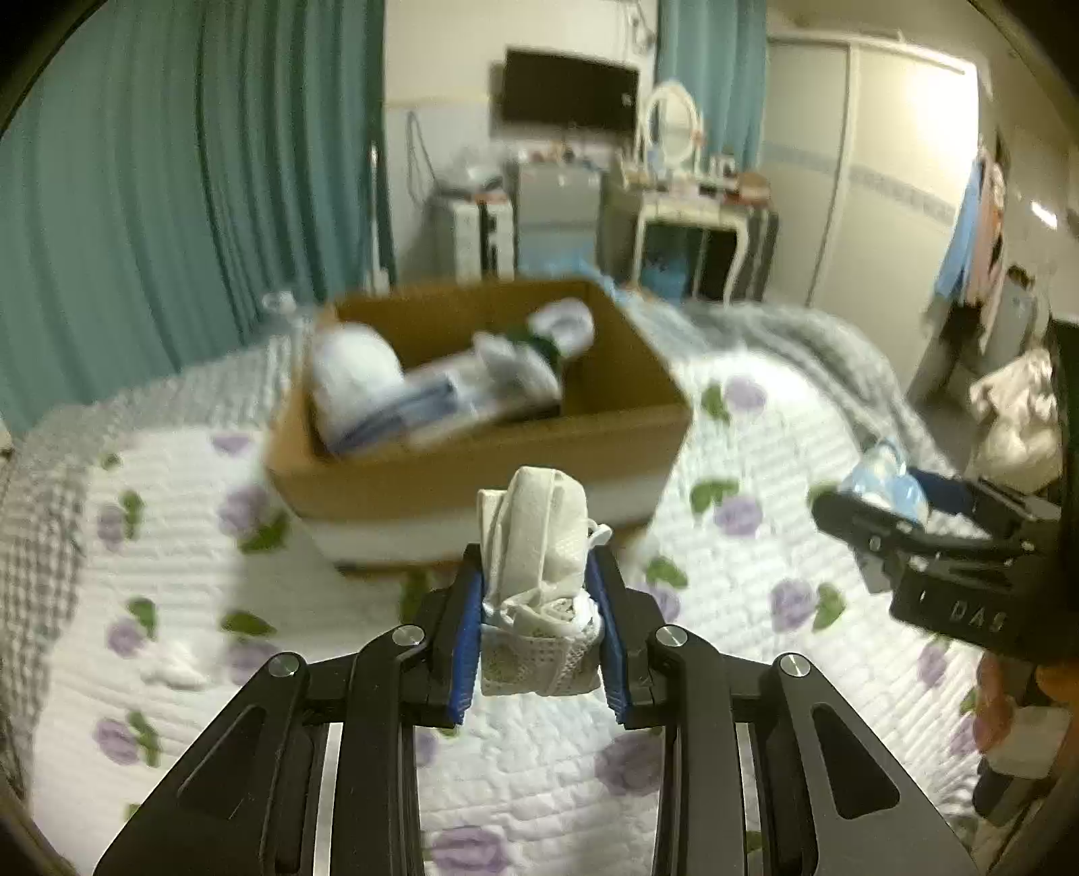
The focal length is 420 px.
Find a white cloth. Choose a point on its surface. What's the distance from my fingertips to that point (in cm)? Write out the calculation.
Where the fingertips would meet: pixel (533, 560), depth: about 13.1 cm
White cloth: pixel (541, 622), depth: about 9.0 cm
Forward = object depth - fingertip depth = 9.0 - 13.1 = -4.1 cm
Right of the fingertips: about 0.2 cm
Down from the fingertips: about 0.4 cm
Distance = sqrt(forward^2 + right^2 + down^2) = sqrt((-4.1)^2 + 0.2^2 + 0.4^2) = 4.1 cm
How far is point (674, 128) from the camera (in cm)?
164.2
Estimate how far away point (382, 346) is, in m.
0.23
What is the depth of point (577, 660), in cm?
9.1
